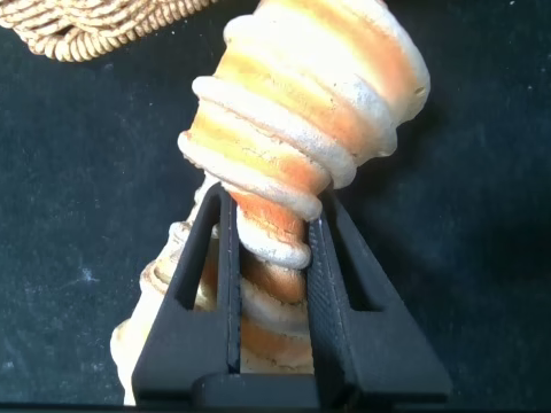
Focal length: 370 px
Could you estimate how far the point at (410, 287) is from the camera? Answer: 12.3 cm
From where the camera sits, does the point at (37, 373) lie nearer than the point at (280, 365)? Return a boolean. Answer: false
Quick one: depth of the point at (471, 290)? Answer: 12.2 cm
